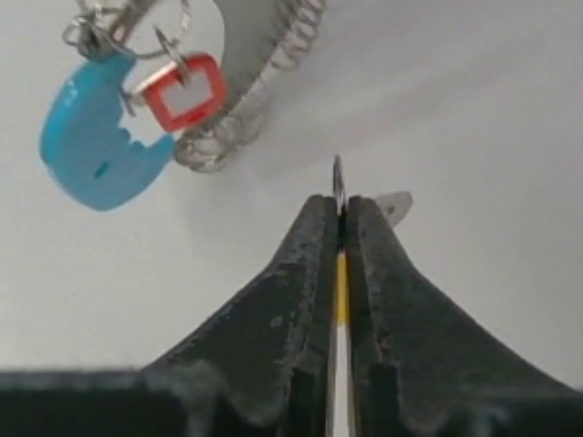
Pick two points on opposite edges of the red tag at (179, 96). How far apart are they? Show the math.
Physical size ≈ 2.3 cm
Opposite edges: (155, 114), (220, 68)
Apparent size = √((220 - 155)² + (114 - 68)²) = 80 px
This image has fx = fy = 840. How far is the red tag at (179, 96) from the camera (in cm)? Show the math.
Distance = focal length · physical size / apparent size = 840 · 2.3 / 80 = 24.1 cm
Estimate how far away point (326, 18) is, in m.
0.38
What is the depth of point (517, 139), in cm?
37.1
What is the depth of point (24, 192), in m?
0.34
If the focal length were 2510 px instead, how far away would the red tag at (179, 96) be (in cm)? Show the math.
Distance = focal length · physical size / apparent size = 2510 · 2.3 / 80 = 72.2 cm
